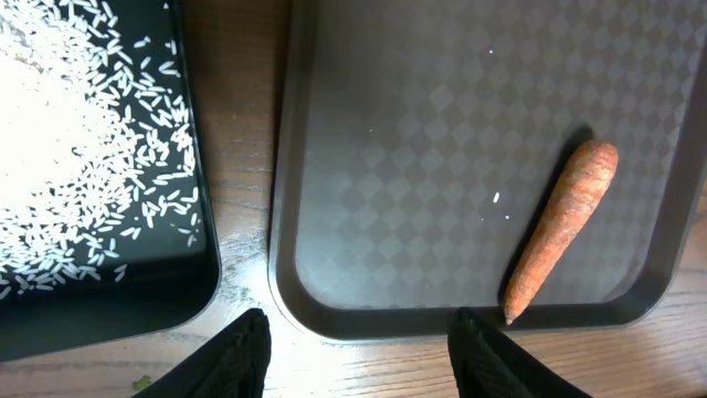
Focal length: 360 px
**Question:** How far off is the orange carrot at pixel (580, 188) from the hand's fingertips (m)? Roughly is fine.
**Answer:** Roughly 0.19 metres.

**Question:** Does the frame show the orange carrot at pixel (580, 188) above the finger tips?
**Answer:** Yes.

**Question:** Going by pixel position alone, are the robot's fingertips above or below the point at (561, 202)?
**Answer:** Below.

